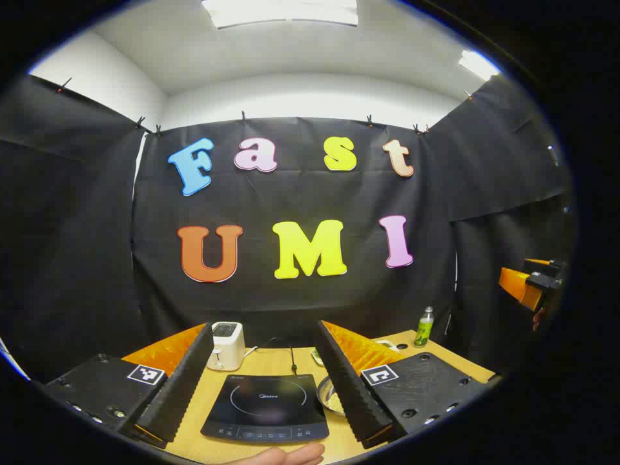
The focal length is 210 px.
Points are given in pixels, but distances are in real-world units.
Straight-line distance, the point at (156, 275) to the point at (93, 254)? A rough figure will do. 32 centimeters
Compute the depth of the point at (334, 259) in camera coordinates. A rough figure will do. 90 centimeters
What is the distance between the camera and the point at (368, 106)? A rough figure will do. 115 centimeters
What's the distance from my viewpoint to the point at (93, 254)? A rough figure will do. 44 centimeters
Looking at this photo, what's the depth of the point at (226, 124)? A rough figure will do. 89 centimeters
please estimate depth for the point at (395, 290)
A rough figure will do. 90 centimeters
At what distance from the camera does the point at (312, 88) appear? A rough figure will do. 117 centimeters
